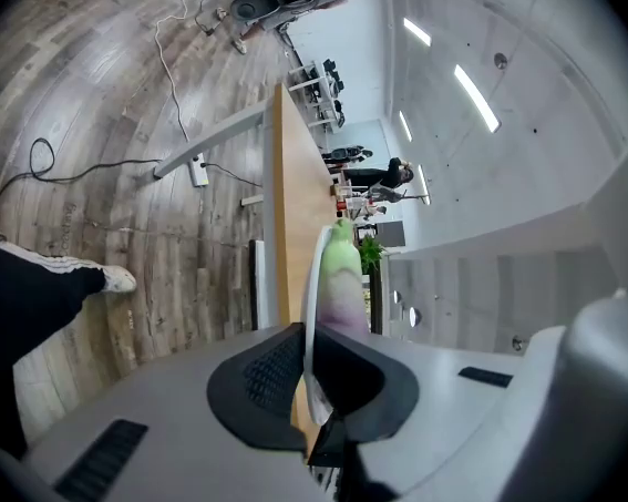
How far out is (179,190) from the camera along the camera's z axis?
2.380ft

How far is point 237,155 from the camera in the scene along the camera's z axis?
1162 millimetres

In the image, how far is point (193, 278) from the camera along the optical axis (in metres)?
0.81

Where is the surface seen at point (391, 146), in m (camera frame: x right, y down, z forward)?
(2.748, -3.620, 4.998)

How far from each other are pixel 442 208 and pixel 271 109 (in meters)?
5.68

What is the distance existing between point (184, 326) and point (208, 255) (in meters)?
0.43

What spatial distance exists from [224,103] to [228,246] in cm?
116.6

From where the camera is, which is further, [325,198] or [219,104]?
[219,104]

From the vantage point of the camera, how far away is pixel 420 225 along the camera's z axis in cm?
503.4

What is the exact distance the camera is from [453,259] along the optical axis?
3.77 meters

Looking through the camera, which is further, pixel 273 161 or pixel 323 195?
pixel 323 195

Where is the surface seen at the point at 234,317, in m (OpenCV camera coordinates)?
(-0.567, 0.482, 1.090)

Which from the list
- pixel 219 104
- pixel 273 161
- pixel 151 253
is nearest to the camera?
pixel 273 161

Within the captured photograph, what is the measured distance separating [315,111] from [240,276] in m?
5.69

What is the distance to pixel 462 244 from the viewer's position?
5.402ft

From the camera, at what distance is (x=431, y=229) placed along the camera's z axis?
16.453 ft

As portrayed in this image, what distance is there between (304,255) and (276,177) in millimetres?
199

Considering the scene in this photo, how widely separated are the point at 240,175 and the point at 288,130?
102.8 cm

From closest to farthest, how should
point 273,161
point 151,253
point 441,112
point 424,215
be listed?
point 273,161 → point 151,253 → point 441,112 → point 424,215

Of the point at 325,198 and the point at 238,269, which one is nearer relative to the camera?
the point at 325,198

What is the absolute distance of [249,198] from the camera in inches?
47.54

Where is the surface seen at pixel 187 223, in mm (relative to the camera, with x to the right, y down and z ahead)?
(-698, -149, 784)

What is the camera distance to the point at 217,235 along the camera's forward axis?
995mm
